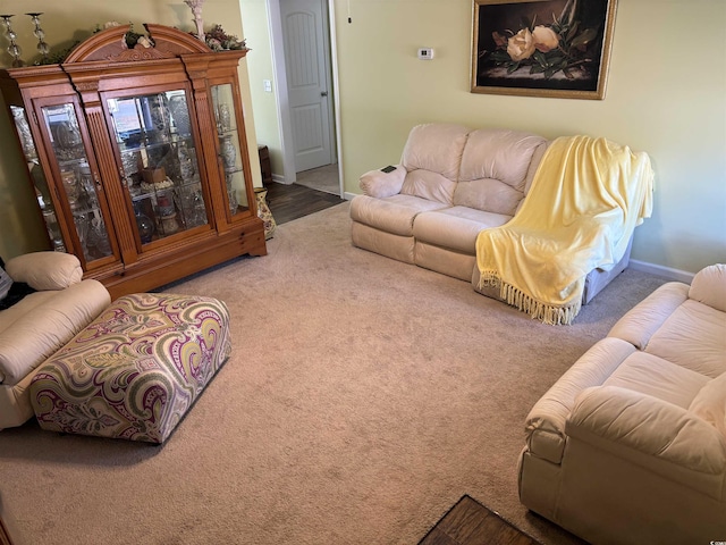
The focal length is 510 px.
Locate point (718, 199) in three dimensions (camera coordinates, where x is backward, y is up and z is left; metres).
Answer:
(-3.36, 0.48, -2.33)

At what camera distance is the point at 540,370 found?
109 inches

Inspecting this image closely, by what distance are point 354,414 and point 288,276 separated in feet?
5.64

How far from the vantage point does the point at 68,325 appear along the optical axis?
2688 millimetres

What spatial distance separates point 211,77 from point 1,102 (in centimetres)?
131

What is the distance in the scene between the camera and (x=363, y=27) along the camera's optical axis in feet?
15.8

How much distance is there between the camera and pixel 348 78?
5.17 meters

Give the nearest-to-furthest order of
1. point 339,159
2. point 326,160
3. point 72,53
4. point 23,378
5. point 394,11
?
point 23,378 → point 72,53 → point 394,11 → point 339,159 → point 326,160

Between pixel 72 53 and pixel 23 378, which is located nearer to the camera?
pixel 23 378

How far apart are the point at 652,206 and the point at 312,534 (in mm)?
3141

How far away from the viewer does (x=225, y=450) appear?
2365 millimetres

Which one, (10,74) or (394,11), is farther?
(394,11)

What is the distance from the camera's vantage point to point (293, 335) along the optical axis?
10.6 ft

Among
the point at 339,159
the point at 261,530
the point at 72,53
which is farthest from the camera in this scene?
the point at 339,159

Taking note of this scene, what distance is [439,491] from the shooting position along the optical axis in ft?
6.87

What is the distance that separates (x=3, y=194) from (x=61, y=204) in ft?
1.79

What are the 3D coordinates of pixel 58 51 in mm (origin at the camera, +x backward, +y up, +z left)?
(-3340, 1436, 1982)

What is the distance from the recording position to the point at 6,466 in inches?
91.9

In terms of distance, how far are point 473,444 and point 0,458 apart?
7.17 ft

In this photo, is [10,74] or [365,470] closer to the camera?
[365,470]

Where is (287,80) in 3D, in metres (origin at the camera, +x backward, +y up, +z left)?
(-6.14, 2.30, 0.90)

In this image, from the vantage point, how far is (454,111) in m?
4.50

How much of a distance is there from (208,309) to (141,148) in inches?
60.3
